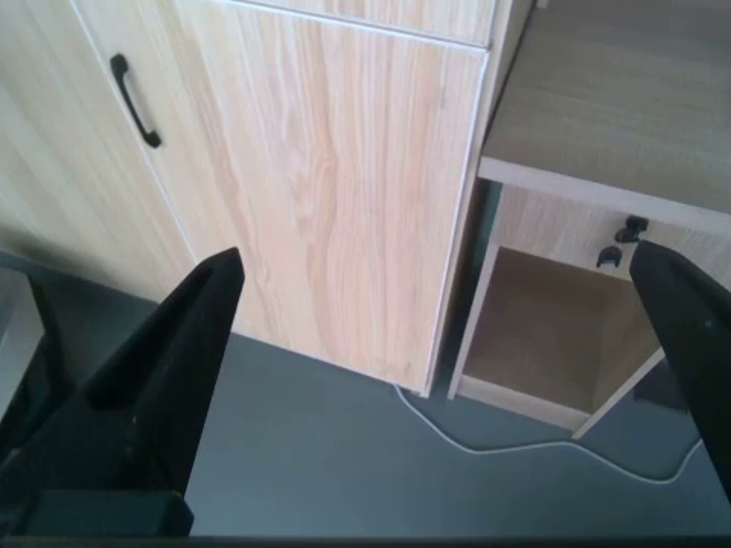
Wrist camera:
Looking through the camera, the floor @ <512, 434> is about one thousand thirty-five millimetres away.
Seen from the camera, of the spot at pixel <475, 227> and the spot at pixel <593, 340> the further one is the spot at pixel <593, 340>.
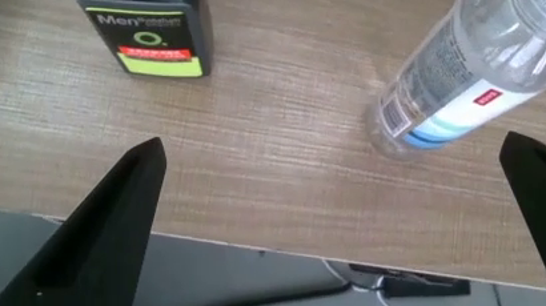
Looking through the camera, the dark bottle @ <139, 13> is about two hundred forty millimetres away.
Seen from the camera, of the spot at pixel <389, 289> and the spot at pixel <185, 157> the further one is the spot at pixel <389, 289>.
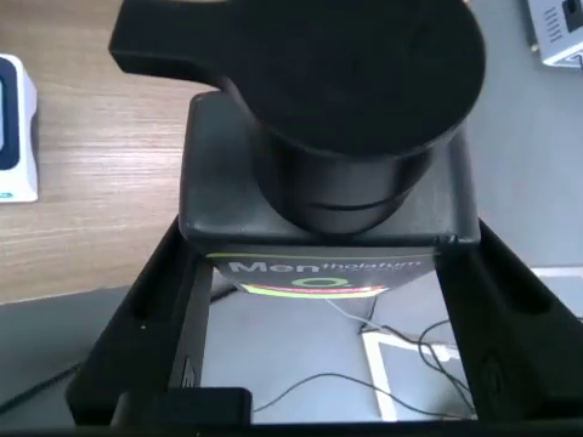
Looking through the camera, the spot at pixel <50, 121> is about three hundred ninety-one millimetres away.
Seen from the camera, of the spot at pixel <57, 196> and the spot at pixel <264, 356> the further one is the spot at pixel <264, 356>.
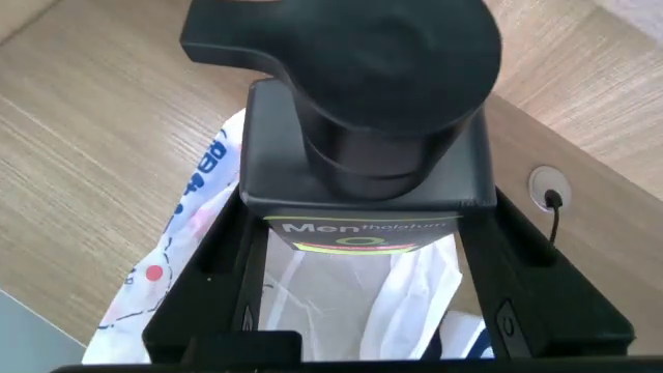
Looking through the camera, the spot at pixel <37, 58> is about three hundred fifty millimetres away.
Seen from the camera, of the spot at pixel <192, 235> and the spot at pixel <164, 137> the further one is the spot at pixel <164, 137>.
